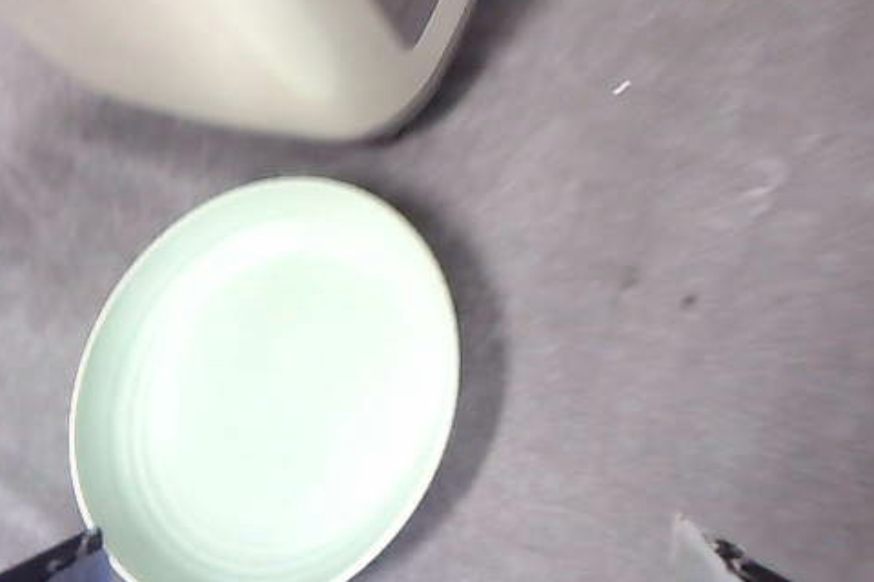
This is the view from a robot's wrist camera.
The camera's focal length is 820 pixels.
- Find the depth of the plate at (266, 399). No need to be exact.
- Its depth is about 38 cm.
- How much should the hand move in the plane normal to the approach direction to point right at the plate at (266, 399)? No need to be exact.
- You'd move 6 cm to the left and 7 cm down.
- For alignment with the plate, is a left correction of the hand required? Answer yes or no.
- yes
